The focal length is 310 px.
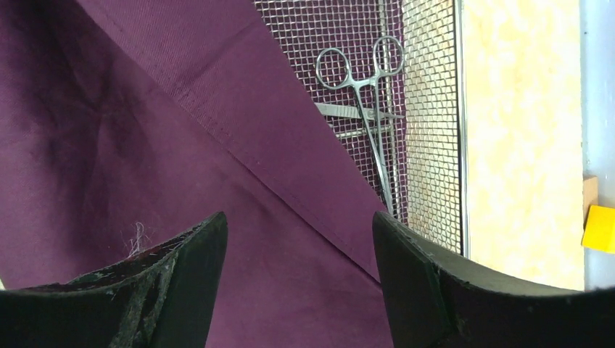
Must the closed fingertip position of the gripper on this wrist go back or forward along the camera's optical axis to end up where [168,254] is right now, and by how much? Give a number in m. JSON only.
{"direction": "back", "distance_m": 0.058}

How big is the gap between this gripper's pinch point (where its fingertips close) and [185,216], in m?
0.095

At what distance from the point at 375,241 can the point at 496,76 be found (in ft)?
0.816

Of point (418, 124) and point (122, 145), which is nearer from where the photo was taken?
point (122, 145)

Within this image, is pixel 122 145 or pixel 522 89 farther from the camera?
pixel 522 89

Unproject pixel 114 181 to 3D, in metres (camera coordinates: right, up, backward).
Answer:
(-0.113, -0.003, -0.183)

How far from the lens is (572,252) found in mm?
368

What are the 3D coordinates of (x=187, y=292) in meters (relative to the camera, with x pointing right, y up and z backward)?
(-0.038, -0.037, -0.098)

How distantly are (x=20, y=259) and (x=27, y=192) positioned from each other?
33 mm

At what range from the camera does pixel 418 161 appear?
27.9 cm

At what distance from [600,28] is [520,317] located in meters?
0.433

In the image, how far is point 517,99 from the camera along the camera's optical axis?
0.310 m

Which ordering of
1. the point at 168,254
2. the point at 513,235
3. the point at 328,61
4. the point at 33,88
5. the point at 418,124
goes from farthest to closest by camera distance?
the point at 513,235
the point at 418,124
the point at 328,61
the point at 33,88
the point at 168,254

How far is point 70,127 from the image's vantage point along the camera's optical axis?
0.165m

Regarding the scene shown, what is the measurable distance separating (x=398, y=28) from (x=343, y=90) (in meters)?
0.070

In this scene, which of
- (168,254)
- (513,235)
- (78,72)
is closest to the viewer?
(168,254)

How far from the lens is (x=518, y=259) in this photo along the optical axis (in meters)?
0.344

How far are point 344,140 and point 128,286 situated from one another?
21.4cm

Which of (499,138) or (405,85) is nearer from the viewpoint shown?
(405,85)

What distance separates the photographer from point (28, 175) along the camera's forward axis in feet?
0.471

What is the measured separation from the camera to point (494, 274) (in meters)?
0.080

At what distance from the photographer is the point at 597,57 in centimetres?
33.8

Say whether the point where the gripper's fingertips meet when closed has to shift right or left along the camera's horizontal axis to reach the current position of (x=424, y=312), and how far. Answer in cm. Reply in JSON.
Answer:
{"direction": "right", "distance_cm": 3.6}

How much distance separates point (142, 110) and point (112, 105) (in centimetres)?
1.6

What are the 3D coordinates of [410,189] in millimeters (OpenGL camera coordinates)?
(93, -12, -286)

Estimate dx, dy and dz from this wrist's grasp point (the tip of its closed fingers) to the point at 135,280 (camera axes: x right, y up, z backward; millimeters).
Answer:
(-35, -4, 78)

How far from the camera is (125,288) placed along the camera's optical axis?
6.6 centimetres
